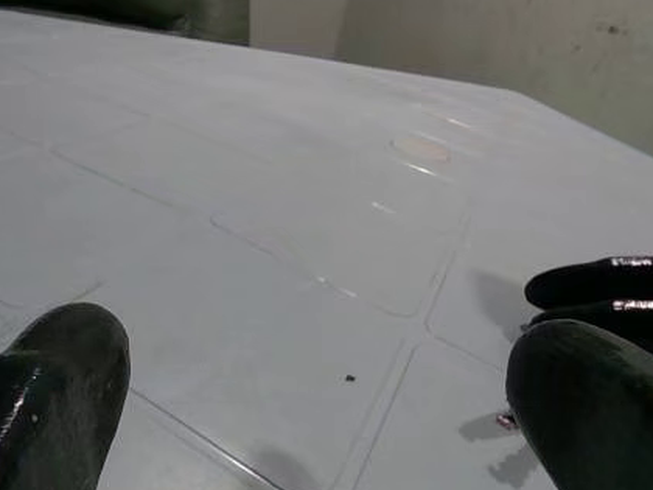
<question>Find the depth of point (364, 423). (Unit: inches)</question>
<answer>7.5 inches</answer>
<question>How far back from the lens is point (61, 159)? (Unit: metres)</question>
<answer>0.339 metres</answer>
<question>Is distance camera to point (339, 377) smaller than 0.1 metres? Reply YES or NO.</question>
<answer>NO</answer>
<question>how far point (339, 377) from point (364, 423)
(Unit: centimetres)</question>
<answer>2.4 centimetres</answer>
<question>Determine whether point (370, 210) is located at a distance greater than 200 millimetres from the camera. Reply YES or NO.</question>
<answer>YES</answer>
